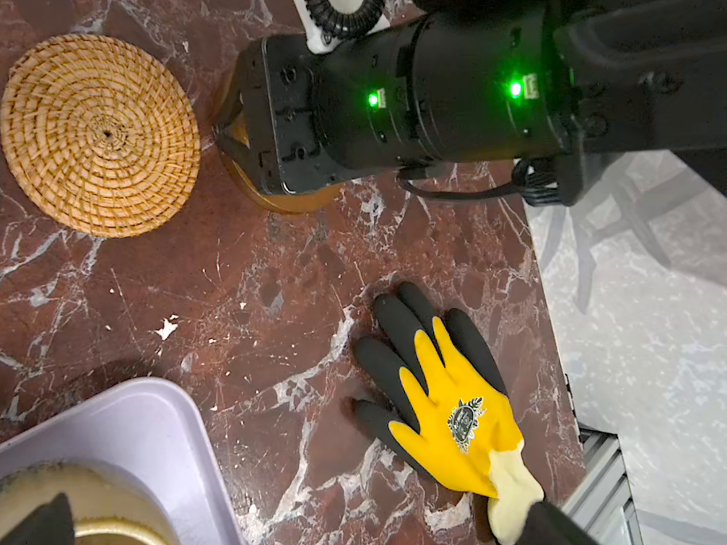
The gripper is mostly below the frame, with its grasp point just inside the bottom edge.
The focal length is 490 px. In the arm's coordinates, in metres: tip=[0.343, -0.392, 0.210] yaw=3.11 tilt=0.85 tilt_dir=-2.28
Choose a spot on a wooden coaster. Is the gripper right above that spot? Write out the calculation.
Wooden coaster: at (97, 121)
Spot straight below the gripper: (75, 415)
Error right in the picture ≈ 0.003 m
Error up in the picture ≈ 0.145 m
Picture right, in the arm's axes = (cos(yaw), sin(yaw)) = (cos(3.11), sin(3.11)) = (-1.000, 0.032)
Picture up, in the arm's axes = (-sin(yaw), cos(yaw)) = (-0.032, -1.000)
Move = error right × picture right + error up × picture up = 0.003 × (-1.000, 0.032) + 0.145 × (-0.032, -1.000) = (-0.008, -0.145) m
Target = tip + move = (0.343, -0.392) + (-0.008, -0.145) = (0.335, -0.537) m
Length of the move = √((-0.008)² + (-0.145)²) = 0.145 m
Lined up (within 0.02 m)? 0.145 ≥ 0.02, so no
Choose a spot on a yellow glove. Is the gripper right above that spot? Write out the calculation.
Yellow glove: at (453, 431)
Spot straight below the gripper: (75, 415)
Error right in the picture ≈ 0.278 m
Error up in the picture ≈ -0.033 m
Picture right, in the arm's axes = (cos(yaw), sin(yaw)) = (cos(3.11), sin(3.11)) = (-1.000, 0.032)
Picture up, in the arm's axes = (-sin(yaw), cos(yaw)) = (-0.032, -1.000)
Move = error right × picture right + error up × picture up = 0.278 × (-1.000, 0.032) + (-0.033) × (-0.032, -1.000) = (-0.277, 0.042) m
Target = tip + move = (0.343, -0.392) + (-0.277, 0.042) = (0.066, -0.350) m
Length of the move = √((-0.277)² + 0.042²) = 0.280 m
Lined up (within 0.02 m)? 0.280 ≥ 0.02, so no
